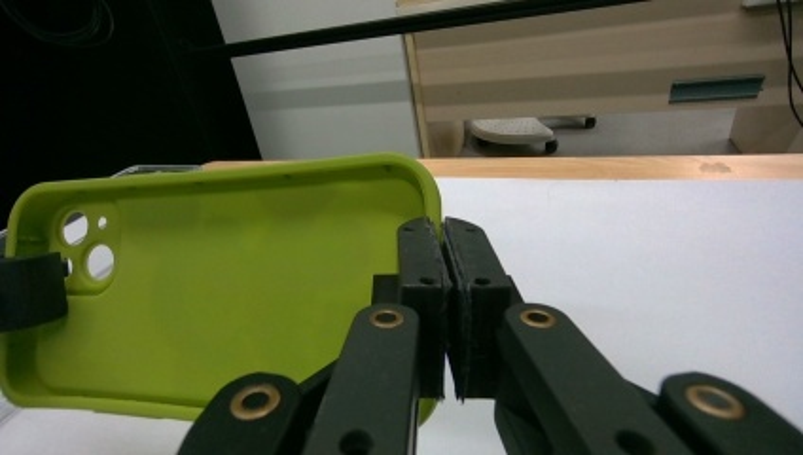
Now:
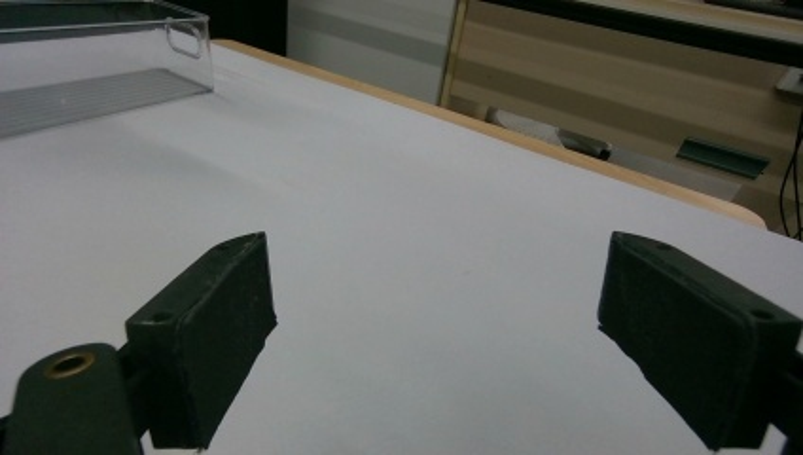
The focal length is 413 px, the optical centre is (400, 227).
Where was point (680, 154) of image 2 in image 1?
[673, 100]
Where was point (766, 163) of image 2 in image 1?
[762, 79]
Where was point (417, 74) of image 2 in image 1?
[388, 116]
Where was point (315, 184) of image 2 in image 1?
hidden
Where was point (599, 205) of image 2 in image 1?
[689, 222]
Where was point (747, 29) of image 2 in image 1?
out of view
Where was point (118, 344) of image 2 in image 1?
out of view
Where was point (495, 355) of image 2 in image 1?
out of view
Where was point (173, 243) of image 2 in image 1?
out of view
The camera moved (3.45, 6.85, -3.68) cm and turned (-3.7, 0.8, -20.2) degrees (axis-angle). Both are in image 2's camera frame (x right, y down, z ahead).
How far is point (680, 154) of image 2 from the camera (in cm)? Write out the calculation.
In image 1: (673, 100)
Lens distortion: small
Corrected for the turn = (673, 100) rotated by (3.7, -0.8, 20.2) degrees = (700, 175)
Shift in y = 175 − 154 = 21 px
Pixels from centre = 175 − 227 = -52 px
Depth = (focal length × move down − pixels from centre × move ahead) ÷ shift = (413 × 6.85 − (-52) × (-3.68)) ÷ 21 = (2829.05 − 191.36) ÷ 21 = 2637.69 ÷ 21 = 125.6 cm
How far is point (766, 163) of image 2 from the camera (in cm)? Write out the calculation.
In image 1: (762, 79)
Lens distortion: small
Corrected for the turn = (762, 79) rotated by (3.7, -0.8, 20.2) degrees = (791, 186)
Shift in x = 791 − 766 = 25 px
Pixels from centre = 791 − 400 = 391 px
Depth = (focal length × move right − pixels from centre × move ahead) ÷ shift = (413 × 3.45 − 391 × (-3.68)) ÷ 25 = (1424.85 − (-1438.88)) ÷ 25 = 2863.73 ÷ 25 = 114.5 cm
